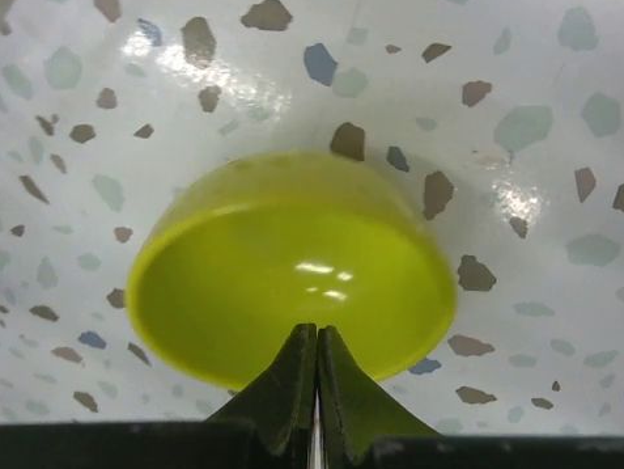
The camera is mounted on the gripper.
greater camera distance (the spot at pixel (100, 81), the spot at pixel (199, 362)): The spot at pixel (100, 81).
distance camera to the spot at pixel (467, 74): 187 millimeters.
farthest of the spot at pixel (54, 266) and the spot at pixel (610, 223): The spot at pixel (54, 266).
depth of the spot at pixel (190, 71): 213 millimeters.
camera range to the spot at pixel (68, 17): 217 millimeters.
